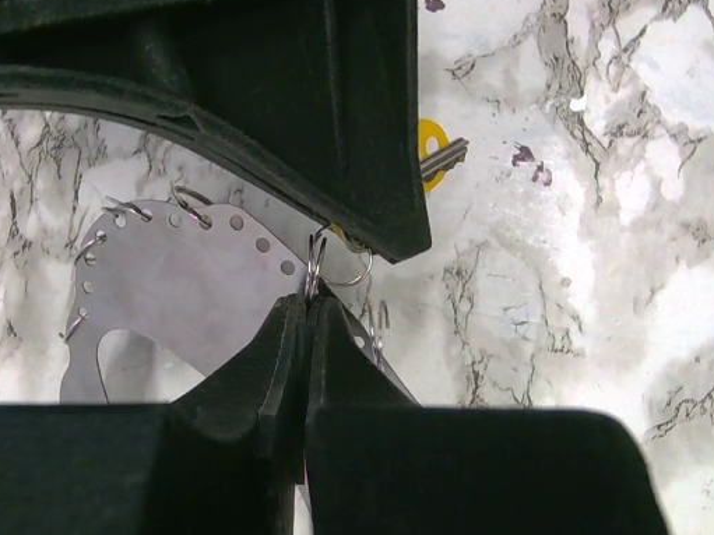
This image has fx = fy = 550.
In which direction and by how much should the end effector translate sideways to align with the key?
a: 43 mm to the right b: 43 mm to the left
a
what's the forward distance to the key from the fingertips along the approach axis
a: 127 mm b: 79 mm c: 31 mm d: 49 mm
d
